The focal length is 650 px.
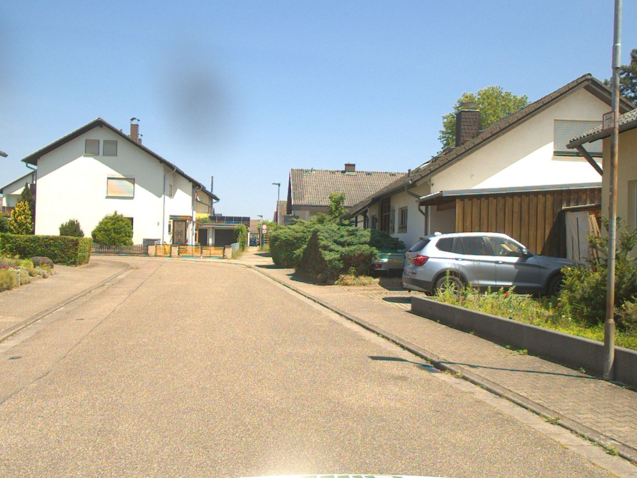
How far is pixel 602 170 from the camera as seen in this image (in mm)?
16108

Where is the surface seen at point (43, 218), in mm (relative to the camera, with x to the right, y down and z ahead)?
(-20241, -1456, 47605)

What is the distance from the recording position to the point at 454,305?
1204cm

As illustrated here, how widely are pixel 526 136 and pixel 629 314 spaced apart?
46.8 ft

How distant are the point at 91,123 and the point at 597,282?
1687 inches

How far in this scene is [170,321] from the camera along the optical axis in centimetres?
1188

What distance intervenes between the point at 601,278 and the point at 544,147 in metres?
12.2

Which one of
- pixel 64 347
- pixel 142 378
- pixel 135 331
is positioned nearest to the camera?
pixel 142 378

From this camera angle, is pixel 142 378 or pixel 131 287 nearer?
pixel 142 378

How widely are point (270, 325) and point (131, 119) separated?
4296 cm

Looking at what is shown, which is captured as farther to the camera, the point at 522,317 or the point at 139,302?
the point at 139,302

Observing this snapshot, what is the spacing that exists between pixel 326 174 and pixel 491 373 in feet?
158

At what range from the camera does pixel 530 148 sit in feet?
73.9

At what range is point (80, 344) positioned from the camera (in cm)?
928

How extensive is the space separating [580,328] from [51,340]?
787cm

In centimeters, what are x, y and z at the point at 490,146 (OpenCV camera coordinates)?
(595, -305, 2243)

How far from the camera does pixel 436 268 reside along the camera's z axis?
15.7 m

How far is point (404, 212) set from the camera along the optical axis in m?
28.1

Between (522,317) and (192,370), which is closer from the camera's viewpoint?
(192,370)

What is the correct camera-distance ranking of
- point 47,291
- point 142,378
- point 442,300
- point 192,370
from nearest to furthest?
point 142,378 → point 192,370 → point 442,300 → point 47,291

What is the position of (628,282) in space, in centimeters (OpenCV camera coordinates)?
(509, 69, 1065)

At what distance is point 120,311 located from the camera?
1359cm

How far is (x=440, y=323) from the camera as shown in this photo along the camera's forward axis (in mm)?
12140
